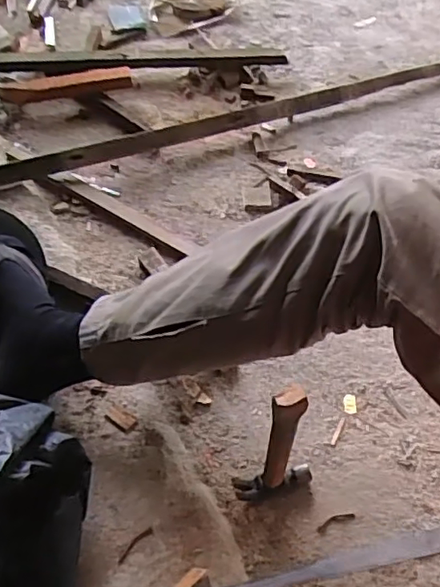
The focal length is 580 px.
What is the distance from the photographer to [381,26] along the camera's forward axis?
1242 millimetres

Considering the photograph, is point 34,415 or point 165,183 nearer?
point 34,415

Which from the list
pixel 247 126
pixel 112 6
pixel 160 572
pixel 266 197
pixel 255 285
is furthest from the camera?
pixel 112 6

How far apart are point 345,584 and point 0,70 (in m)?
1.049

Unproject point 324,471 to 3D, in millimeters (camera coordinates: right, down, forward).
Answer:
(128, 217, 695)

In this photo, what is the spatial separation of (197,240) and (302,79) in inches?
18.27

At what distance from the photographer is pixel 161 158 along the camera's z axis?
1.025 metres

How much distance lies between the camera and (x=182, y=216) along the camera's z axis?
3.112 ft

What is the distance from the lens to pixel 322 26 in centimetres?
126.3

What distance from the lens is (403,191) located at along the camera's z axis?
1.606 ft

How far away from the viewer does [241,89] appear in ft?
3.694

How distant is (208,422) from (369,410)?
0.688 ft

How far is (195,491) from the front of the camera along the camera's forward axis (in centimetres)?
68.3

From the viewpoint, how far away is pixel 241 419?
2.436 feet

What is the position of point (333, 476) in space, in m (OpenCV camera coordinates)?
(0.139, 0.223, 0.691)

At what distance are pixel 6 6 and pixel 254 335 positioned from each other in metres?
1.151

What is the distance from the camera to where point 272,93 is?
1127 mm

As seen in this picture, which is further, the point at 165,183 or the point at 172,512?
the point at 165,183

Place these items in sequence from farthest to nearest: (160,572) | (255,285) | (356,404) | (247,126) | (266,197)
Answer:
1. (247,126)
2. (266,197)
3. (356,404)
4. (160,572)
5. (255,285)

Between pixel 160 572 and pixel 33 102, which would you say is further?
pixel 33 102

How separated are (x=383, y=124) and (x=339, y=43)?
27.1 cm

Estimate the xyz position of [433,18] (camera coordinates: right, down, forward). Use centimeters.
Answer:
(47.5, -61.0, 125.8)

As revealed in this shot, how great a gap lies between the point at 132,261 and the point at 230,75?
18.43 inches
